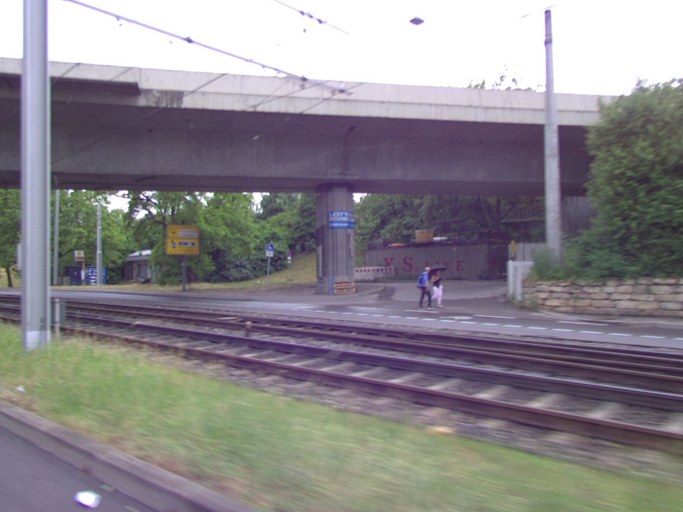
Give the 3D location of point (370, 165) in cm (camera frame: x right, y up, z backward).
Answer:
(164, 492, -2957)

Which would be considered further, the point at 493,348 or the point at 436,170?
the point at 436,170

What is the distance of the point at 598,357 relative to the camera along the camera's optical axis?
27.6ft

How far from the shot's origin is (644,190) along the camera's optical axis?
17.9m

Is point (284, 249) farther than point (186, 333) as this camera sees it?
Yes

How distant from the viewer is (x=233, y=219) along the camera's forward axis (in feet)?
166

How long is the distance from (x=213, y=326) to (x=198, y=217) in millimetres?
30971

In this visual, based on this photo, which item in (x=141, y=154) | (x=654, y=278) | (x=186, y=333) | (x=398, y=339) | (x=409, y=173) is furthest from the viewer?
(x=409, y=173)

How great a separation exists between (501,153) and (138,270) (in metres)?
55.5

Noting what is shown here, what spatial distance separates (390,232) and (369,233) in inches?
296

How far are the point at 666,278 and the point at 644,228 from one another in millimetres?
1734

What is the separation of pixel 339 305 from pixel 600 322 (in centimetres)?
1279

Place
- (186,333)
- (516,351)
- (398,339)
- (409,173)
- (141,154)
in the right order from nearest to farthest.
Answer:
(516,351) < (398,339) < (186,333) < (141,154) < (409,173)

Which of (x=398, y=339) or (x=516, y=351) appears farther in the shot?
(x=398, y=339)

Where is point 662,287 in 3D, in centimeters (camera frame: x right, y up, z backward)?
(1058, -102, -1736)

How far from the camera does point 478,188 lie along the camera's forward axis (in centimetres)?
3272

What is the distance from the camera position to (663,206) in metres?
17.6

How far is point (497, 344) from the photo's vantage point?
33.0 feet

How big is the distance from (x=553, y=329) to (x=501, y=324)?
174 centimetres

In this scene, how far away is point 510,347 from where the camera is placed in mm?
9493

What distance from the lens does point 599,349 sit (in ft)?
32.1

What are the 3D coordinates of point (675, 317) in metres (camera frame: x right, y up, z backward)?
(10.75, -1.92, -16.95)

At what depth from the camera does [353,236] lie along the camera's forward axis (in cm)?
3153
